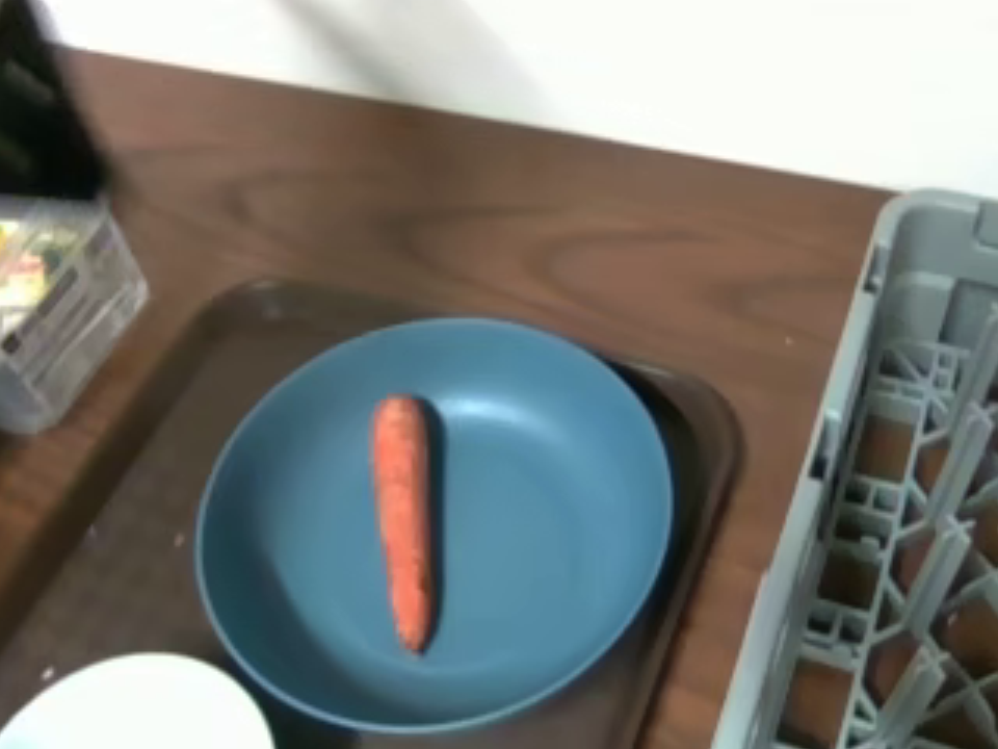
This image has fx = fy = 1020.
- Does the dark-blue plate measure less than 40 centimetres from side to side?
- yes
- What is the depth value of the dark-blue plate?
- ~48.5 centimetres
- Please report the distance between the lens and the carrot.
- ~47.4 centimetres
